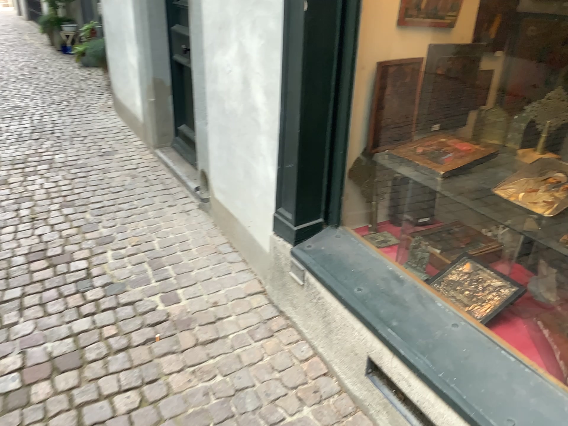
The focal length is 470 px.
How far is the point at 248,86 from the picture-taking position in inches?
90.5

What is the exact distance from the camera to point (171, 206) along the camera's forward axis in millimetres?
3279

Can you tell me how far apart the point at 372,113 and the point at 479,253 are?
71 centimetres

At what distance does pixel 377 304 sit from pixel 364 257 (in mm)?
276

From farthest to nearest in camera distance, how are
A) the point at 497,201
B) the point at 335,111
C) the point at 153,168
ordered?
the point at 153,168, the point at 335,111, the point at 497,201

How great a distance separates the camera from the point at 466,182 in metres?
1.65

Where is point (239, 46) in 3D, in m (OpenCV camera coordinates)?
(-0.19, -0.81, 2.30)

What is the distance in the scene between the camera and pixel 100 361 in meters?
1.96

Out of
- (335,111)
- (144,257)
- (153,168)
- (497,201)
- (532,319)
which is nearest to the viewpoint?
(497,201)

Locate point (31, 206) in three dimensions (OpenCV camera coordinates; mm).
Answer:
(-1716, -48, 3271)

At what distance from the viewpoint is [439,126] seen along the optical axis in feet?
7.00

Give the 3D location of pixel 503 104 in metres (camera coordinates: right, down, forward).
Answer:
(1.09, -0.53, 2.31)

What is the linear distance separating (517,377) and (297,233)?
104 centimetres

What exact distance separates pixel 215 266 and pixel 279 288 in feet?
1.61

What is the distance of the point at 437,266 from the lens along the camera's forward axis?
1894 millimetres

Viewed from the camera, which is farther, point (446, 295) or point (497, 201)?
point (446, 295)

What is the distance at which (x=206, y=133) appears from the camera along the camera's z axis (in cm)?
314

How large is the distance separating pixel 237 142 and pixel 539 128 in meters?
1.59

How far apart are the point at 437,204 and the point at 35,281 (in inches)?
80.0

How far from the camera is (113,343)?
6.74 ft

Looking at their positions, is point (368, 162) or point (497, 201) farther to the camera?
point (368, 162)

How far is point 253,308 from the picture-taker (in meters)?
2.28
